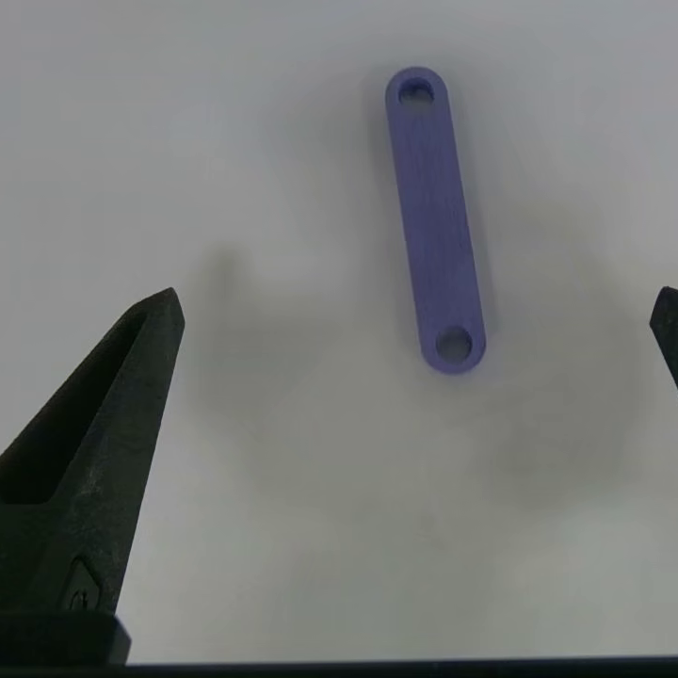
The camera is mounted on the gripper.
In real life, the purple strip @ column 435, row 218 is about 8.7 centimetres long.
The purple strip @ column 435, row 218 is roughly 1.8 centimetres across.
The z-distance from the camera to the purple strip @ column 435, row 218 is 16.8 centimetres.
